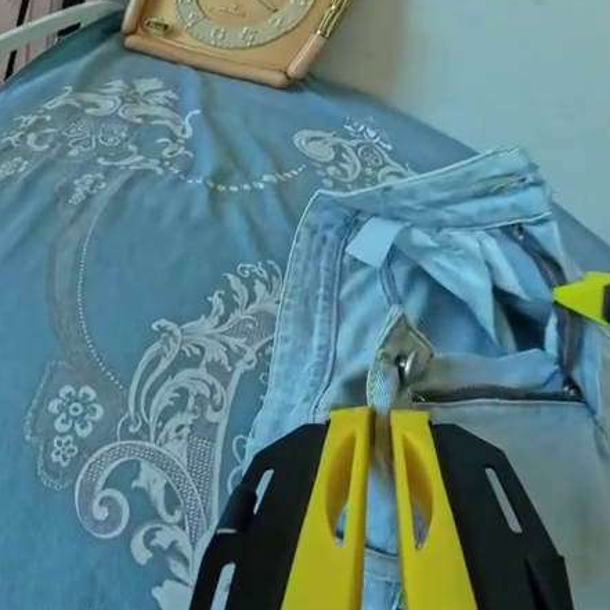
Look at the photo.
[request] Depth estimate for the spot at (234, 342), please.
[reply] 377 mm
[request] dist the spot at (220, 94) to the spot at (234, 342)?
[reply] 567 mm
[request] distance from camera to the spot at (220, 94)?
[reply] 719 mm
[request] Give me the range from the camera to the spot at (82, 444).
[reply] 272 mm
[request] If I drew a straight line from the spot at (152, 332) to the spot at (482, 96), how long would it be?
[reply] 961 mm
